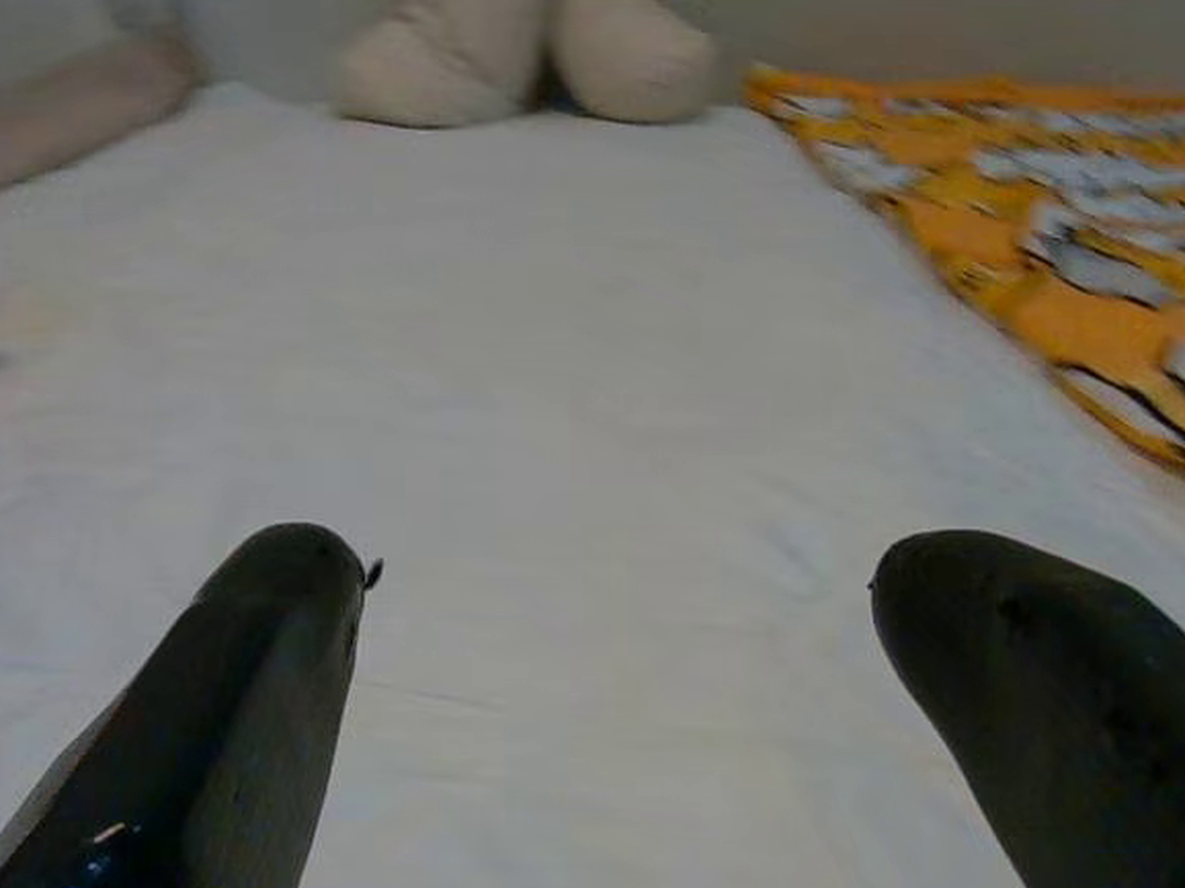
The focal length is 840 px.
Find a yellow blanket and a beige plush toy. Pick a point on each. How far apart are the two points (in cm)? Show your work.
Yellow blanket: at (1110, 165), depth ≈ 87.1 cm
Beige plush toy: at (450, 62), depth ≈ 101.3 cm
Difference across the image ≈ 73.4 cm
Depth difference = 101.3 − 87.1 = 14.2 cm
Straight-line distance = √(difference across the image² + depth difference²) = √(73.4² + 14.2²) = 74.8 cm
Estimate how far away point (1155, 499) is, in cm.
39.1
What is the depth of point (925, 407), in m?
0.467
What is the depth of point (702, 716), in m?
0.290
